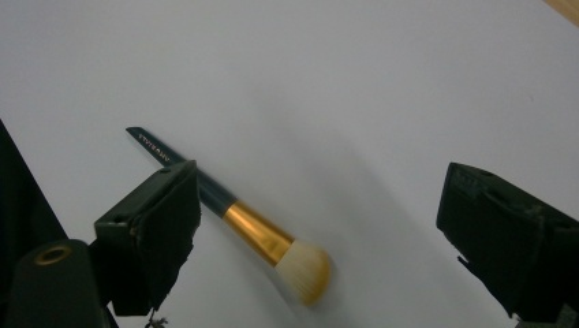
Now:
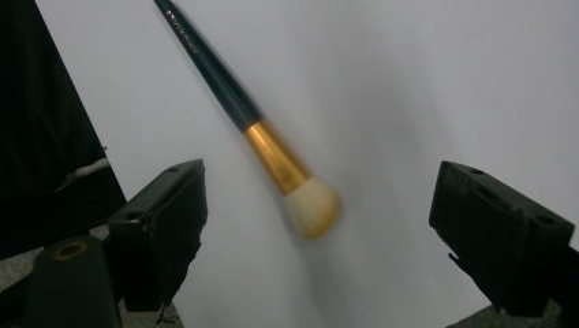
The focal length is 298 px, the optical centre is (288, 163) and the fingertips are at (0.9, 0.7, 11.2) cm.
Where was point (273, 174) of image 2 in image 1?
[259, 246]
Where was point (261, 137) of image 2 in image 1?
[239, 215]
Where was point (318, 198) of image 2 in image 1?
[308, 256]
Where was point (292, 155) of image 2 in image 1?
[272, 225]
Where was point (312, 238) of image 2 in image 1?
[313, 301]
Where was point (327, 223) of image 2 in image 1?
[323, 279]
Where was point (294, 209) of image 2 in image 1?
[287, 274]
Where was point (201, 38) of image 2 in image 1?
[170, 149]
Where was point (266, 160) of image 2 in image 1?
[249, 235]
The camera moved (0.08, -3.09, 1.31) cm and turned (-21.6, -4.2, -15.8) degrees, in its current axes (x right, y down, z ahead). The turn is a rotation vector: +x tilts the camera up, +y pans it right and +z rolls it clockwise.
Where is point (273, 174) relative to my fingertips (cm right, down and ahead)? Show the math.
Match in image 1: (259, 246)
Lens distortion: small
Corrected for the turn = (259, 246) rotated by (21.6, 4.2, 15.8) degrees = (276, 125)
Disparity in y = 125 − 174 = -49 px
Pixels from centre = 125 − 163 = -38 px
Depth = (focal length × move down − pixels from centre × move ahead) / disparity = (298 × (-3.09) − (-38) × 1.31) / (-49) = (-920.82 − (-49.78)) / (-49) = -871.04 / (-49) = 17.8 cm
Right of the camera = (x − centre x) × depth / focal length = (273 − 288) × 17.8 / 298 = -0.9 cm
Down from the camera = (y − centre y) × depth / focal length = (174 − 163) × 17.8 / 298 = 0.7 cm
Offset = (right, down, depth) − fingertips = (-0.9, 0.7, 17.8) − (0.9, 0.7, 11.2) = (-1.8, 0.0, 6.6) cm
Would closing now pinch that exact spot? no
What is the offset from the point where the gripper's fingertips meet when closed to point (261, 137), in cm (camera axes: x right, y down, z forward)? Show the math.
Match in image 1: (239, 215)
Lens distortion: small
Corrected for the turn = (239, 215) rotated by (21.6, 4.2, 15.8) degrees = (264, 90)
Disparity in y = 90 − 137 = -47 px
Pixels from centre = 90 − 163 = -73 px
Depth = (focal length × move down − pixels from centre × move ahead) / disparity = (298 × (-3.09) − (-73) × 1.31) / (-47) = (-920.82 − (-95.63)) / (-47) = -825.19 / (-47) = 17.6 cm
Right of the camera = (x − centre x) × depth / focal length = (261 − 288) × 17.6 / 298 = -1.6 cm
Down from the camera = (y − centre y) × depth / focal length = (137 − 163) × 17.6 / 298 = -1.5 cm
Offset = (right, down, depth) − fingertips = (-1.6, -1.5, 17.6) − (0.9, 0.7, 11.2) = (-2.5, -2.2, 6.4) cm
Would closing now pinch that exact spot? no
